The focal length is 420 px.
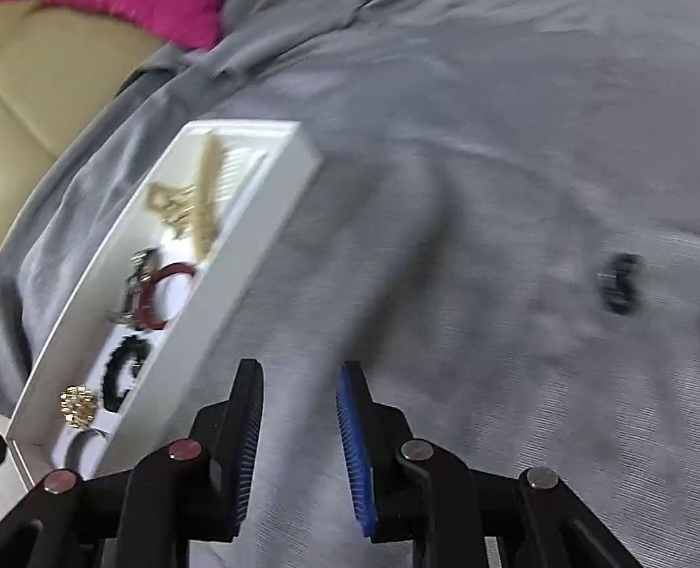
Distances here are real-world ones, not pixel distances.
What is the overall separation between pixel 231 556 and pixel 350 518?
7.6 centimetres

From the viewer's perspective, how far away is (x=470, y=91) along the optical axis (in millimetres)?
323

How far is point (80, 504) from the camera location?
57mm

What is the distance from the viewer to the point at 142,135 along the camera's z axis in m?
0.406

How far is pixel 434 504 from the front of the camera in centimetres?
6.8

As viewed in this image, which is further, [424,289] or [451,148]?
[451,148]

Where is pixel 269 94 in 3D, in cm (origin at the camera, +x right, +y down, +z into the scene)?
(-8.1, -20.2, 40.2)

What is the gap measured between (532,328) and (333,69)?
32.0cm

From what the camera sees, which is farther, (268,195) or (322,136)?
(322,136)

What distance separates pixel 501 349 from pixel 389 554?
12.1cm

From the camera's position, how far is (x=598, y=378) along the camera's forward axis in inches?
7.57

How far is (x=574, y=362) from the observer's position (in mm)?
200

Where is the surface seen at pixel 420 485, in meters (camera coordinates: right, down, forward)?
(0.015, 0.041, 0.077)

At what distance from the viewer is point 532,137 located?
282 mm

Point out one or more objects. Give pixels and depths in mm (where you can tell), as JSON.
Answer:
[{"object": "black hair tie", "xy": [623, 282]}, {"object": "grey cloth", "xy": [523, 90], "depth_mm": 313}]

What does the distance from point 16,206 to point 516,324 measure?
1.858ft

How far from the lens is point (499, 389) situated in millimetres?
201

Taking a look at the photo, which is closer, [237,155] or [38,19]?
[237,155]
